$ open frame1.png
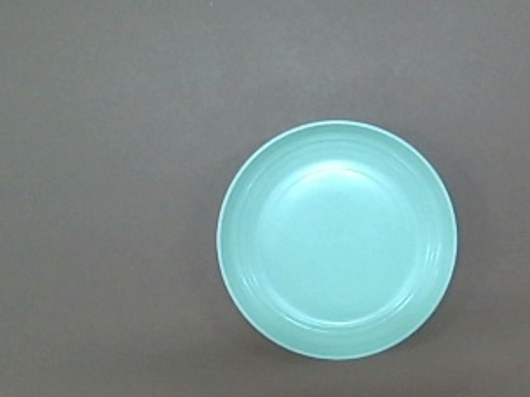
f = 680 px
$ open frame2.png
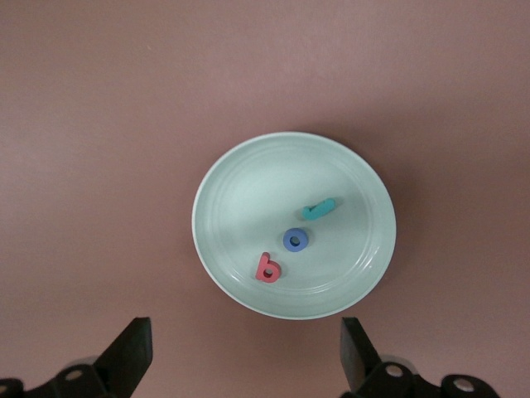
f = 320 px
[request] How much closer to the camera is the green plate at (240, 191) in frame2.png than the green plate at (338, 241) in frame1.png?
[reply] 0.254 m
